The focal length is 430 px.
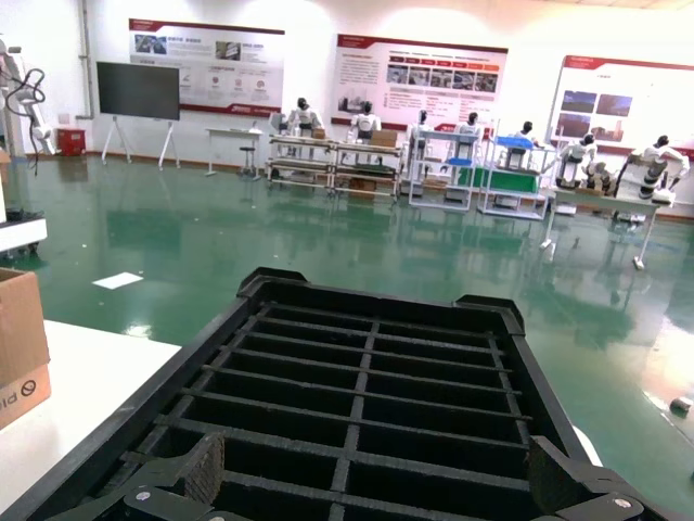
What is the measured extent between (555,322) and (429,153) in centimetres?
359.2

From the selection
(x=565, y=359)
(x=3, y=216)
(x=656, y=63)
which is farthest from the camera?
(x=656, y=63)

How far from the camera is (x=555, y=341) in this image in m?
2.526

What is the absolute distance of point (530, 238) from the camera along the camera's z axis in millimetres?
4858

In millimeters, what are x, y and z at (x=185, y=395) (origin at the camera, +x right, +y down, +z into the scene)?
(-138, 112, 357)

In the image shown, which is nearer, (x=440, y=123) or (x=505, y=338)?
(x=505, y=338)

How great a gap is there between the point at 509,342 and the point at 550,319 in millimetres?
2642

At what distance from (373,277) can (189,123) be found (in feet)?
15.749

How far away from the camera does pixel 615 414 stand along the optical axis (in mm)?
1904

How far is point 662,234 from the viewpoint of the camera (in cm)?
567.3

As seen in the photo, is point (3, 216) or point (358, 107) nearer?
point (3, 216)

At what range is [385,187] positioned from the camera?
6.046 meters

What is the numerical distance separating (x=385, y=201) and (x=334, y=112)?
151.8 centimetres

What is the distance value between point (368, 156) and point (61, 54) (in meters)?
4.644

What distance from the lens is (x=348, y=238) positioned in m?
4.113

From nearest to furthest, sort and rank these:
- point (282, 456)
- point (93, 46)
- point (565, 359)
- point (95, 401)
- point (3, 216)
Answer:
point (282, 456) < point (95, 401) < point (565, 359) < point (3, 216) < point (93, 46)

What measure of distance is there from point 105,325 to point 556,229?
509.2cm

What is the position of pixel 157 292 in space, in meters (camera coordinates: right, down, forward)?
(-1.175, 0.180, 2.599)

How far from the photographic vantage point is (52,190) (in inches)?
189.45

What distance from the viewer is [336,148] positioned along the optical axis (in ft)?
18.951

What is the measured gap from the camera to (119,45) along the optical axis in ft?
20.358

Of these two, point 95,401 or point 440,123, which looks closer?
point 95,401

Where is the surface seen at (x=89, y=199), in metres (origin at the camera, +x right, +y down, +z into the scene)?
(-2.848, -0.702, 4.621)
